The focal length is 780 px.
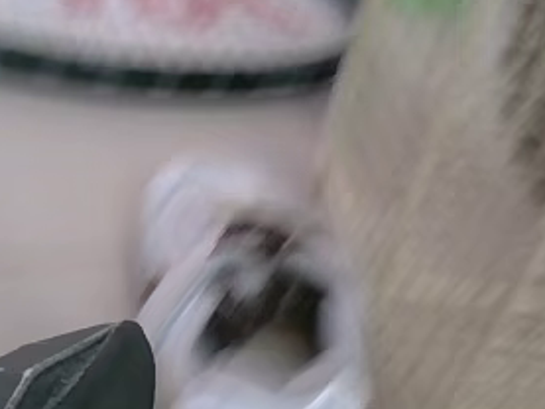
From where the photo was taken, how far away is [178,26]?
17.74 inches

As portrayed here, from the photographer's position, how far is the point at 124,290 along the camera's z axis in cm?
25.3

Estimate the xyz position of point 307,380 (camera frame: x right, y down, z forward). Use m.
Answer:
(0.010, 0.047, 0.205)

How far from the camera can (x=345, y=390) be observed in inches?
7.83

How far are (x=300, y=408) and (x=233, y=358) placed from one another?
0.030 metres

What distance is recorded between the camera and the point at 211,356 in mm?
219

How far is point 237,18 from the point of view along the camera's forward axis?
18.88 inches

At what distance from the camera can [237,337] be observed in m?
0.224

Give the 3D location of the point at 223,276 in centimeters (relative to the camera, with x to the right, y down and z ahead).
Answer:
(-1.4, 2.1, 22.7)

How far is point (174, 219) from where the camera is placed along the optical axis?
274 millimetres

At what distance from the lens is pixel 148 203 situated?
0.294 metres

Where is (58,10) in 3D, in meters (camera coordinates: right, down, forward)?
(-0.109, -0.099, 0.421)

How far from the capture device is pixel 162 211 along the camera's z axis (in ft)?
0.929
